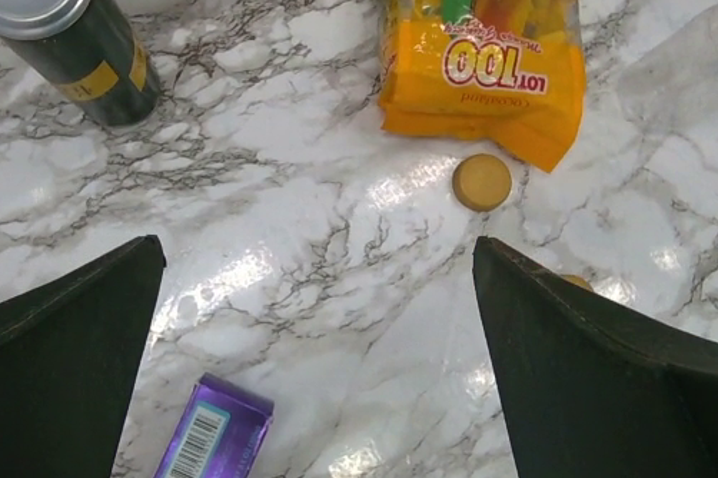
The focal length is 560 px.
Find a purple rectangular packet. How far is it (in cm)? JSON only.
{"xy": [199, 458], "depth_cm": 30.8}
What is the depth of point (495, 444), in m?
0.361
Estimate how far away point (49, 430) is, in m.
0.094
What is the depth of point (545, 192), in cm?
40.5
